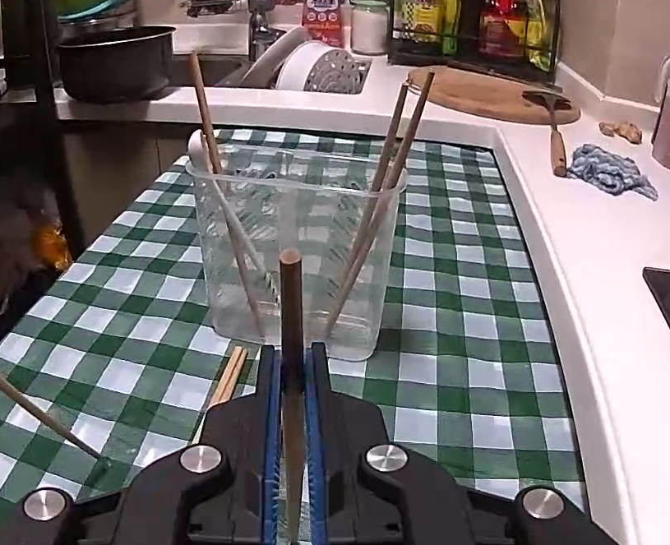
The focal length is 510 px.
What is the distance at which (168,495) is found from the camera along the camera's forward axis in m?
0.07

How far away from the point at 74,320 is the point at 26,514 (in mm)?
404

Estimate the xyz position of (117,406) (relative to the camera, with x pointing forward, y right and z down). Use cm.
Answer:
(34.5, -16.0, 10.3)

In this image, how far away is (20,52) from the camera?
87.2 centimetres

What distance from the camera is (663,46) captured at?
70.7cm

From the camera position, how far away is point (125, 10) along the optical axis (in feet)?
3.74

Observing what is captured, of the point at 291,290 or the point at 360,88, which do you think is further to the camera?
the point at 360,88

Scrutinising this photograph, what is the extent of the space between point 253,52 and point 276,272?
953 millimetres

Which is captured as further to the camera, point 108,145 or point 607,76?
point 108,145

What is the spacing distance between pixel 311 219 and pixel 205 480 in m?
0.27

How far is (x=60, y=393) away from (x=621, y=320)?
1.490ft

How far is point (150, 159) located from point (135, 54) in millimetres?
210

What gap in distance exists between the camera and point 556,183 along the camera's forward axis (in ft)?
1.92

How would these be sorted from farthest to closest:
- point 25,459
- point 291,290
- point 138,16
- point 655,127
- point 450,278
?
point 138,16 → point 655,127 → point 450,278 → point 25,459 → point 291,290

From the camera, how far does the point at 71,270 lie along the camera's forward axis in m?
0.48

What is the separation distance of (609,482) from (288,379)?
243 mm

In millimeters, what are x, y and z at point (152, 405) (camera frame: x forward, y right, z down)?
(351, -134, 101)

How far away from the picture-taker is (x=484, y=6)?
1.03m

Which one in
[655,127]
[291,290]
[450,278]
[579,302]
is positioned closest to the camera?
[291,290]

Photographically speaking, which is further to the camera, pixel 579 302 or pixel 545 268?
pixel 545 268

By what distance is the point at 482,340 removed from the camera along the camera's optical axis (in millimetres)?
429

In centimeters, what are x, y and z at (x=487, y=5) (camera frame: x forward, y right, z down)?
(102.3, 37.0, -61.3)

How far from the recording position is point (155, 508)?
67 millimetres
